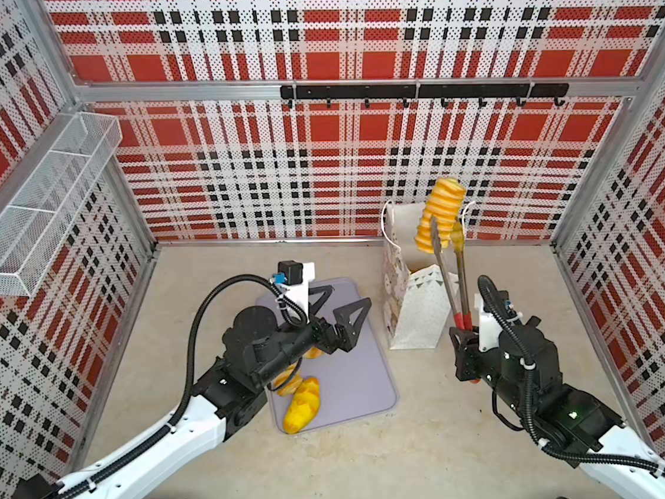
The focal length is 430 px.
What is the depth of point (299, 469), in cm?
84.8
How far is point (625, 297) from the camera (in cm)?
100.2
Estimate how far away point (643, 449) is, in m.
0.494
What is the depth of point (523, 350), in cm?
52.6
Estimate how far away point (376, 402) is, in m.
0.926
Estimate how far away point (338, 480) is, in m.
0.839
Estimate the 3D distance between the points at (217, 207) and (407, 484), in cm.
83.8
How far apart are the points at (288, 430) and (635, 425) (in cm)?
75.2
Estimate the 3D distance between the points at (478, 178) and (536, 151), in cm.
14.7
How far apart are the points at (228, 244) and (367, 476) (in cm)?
76.5
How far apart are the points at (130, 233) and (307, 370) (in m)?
0.637
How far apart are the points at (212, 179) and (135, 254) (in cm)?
32.7
